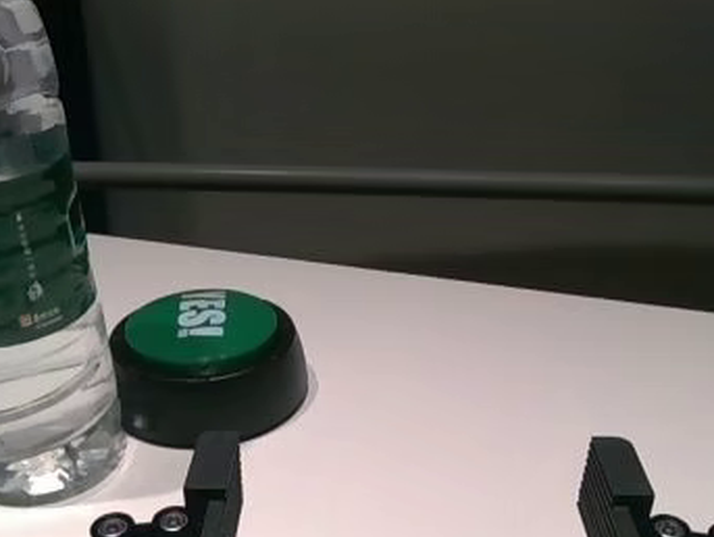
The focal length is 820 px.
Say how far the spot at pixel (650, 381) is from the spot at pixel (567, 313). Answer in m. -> 0.072 metres
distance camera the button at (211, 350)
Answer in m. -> Looks like 0.332 metres.
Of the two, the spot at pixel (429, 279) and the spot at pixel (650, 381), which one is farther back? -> The spot at pixel (429, 279) is the more distant one.
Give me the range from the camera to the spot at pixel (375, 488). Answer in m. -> Maybe 0.305 metres.
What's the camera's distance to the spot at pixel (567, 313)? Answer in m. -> I'd estimate 0.433 metres.
